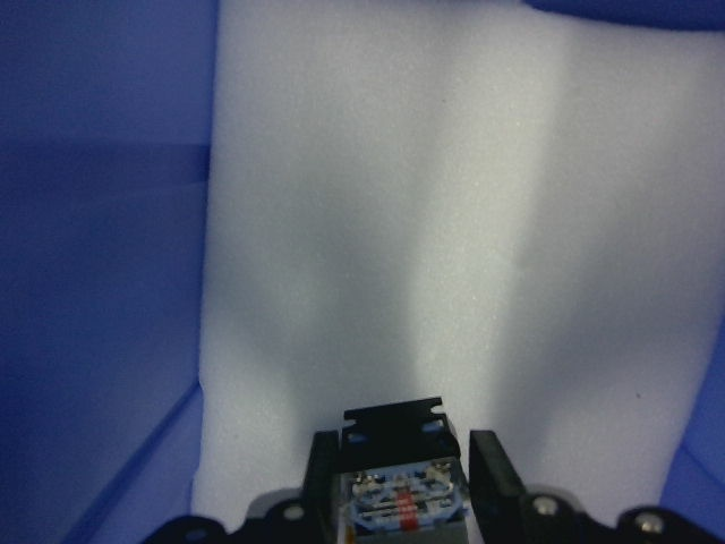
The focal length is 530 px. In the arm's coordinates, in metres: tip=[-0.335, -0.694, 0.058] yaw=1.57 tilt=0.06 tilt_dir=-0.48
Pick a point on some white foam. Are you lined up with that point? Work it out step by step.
White foam: pixel (467, 209)
Going straight down, the gripper lands at: (403, 463)
Offset right in the image ~ 0.022 m
Offset up in the image ~ 0.076 m
Image right, in the arm's axes = (cos(yaw), sin(yaw)) = (cos(1.57), sin(1.57)) = (0.001, 1.000)
Image up, in the arm's axes = (-sin(yaw), cos(yaw)) = (-1.000, 0.001)
Move = offset right * image right + offset up * image up = 0.022 * (0.001, 1.000) + 0.076 * (-1.000, 0.001) = (-0.076, 0.022) m
Target = tip + move = (-0.335, -0.694) + (-0.076, 0.022) = (-0.411, -0.672) m
Distance to move = sqrt((-0.076)**2 + 0.022**2) = 0.079 m
Lined up (within 0.02 m)? 0.079 >= 0.02, so no
